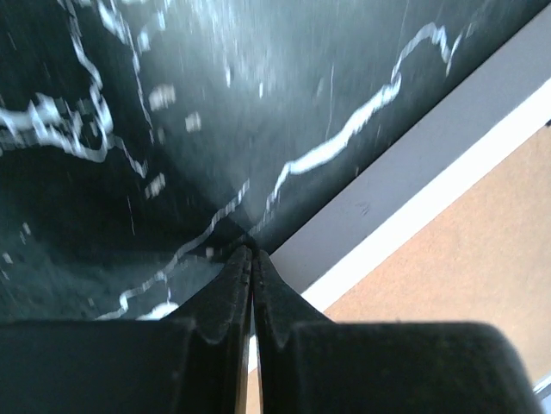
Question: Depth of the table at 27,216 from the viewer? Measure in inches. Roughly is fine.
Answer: I'd estimate 4 inches.

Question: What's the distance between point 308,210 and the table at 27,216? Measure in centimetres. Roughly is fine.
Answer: About 10 centimetres apart.

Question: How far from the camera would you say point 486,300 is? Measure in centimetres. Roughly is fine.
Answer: 24 centimetres or so.

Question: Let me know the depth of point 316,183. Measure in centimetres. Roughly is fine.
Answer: It's 14 centimetres away.

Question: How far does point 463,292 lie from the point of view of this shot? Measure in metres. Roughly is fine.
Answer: Approximately 0.22 metres.

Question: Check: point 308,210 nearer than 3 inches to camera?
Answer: no

